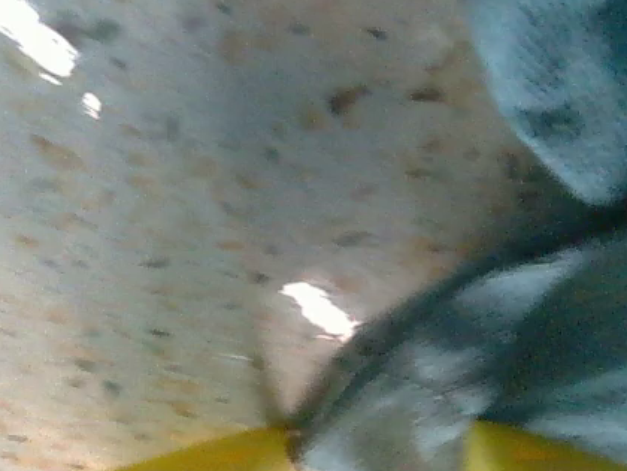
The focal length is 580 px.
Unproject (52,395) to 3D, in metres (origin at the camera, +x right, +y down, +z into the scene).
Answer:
(-0.036, 0.022, 0.084)

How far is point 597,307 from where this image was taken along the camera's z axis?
74 millimetres

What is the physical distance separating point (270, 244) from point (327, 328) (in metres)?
0.015

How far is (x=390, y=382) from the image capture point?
81 mm

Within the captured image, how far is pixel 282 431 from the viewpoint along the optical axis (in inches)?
3.47

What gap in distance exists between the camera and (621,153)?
0.062m

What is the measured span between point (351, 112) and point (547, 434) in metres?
0.060

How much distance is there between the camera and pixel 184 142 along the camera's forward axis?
64 millimetres

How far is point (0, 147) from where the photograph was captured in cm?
6.4

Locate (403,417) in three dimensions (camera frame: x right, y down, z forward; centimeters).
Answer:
(1.3, 2.7, 8.5)

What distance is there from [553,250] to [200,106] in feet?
0.149

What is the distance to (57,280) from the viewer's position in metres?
0.073

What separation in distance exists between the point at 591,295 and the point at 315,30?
0.048 m

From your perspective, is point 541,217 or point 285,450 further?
point 285,450

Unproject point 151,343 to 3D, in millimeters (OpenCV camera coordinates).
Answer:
(-21, 14, 79)

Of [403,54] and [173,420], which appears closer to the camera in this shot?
[403,54]

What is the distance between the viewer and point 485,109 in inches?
2.41

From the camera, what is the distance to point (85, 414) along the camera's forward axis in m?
0.086

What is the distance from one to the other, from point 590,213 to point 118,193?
55 mm

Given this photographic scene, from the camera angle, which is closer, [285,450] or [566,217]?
[566,217]
